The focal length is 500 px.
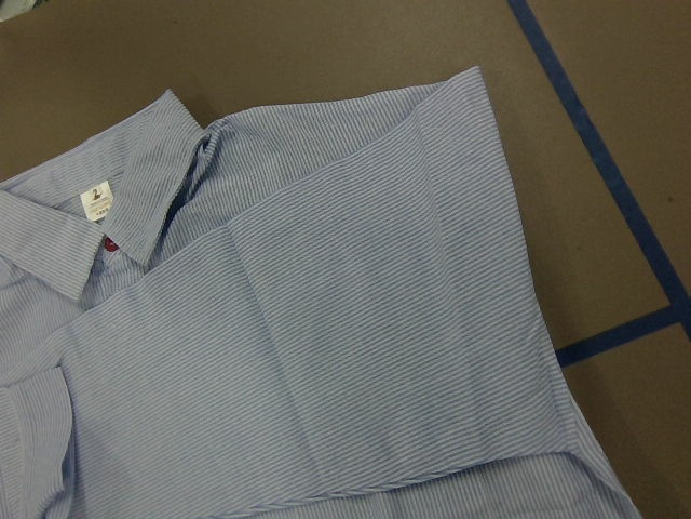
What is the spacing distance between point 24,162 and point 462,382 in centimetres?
36.3

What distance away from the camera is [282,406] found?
30.6 cm

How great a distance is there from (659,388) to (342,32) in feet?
0.948

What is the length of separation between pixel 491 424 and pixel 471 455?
0.020 meters

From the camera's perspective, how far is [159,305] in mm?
336

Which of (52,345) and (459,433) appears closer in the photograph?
(459,433)

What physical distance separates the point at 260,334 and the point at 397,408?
97 mm

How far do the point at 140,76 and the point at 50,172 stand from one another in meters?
0.100

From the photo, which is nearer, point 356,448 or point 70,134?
point 356,448

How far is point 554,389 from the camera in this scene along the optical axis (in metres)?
0.265

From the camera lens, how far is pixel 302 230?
0.318 metres

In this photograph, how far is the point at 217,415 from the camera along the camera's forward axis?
0.317 metres

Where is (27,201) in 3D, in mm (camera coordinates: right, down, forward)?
(-235, -41, 366)

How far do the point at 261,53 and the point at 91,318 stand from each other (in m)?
0.220

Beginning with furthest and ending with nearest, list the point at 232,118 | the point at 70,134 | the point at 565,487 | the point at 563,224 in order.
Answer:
the point at 70,134 → the point at 232,118 → the point at 563,224 → the point at 565,487

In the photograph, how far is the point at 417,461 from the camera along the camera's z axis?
0.279 metres

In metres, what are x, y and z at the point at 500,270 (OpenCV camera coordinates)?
(0.085, 0.007, 0.278)

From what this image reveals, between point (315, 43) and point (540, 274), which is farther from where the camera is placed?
point (315, 43)

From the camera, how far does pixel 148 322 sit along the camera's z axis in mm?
337

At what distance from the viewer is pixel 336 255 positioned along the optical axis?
0.311 metres

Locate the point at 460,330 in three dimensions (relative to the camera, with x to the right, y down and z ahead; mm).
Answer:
(64, 41, 281)

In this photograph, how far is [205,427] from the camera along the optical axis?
317 millimetres

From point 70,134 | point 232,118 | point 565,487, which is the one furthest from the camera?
point 70,134
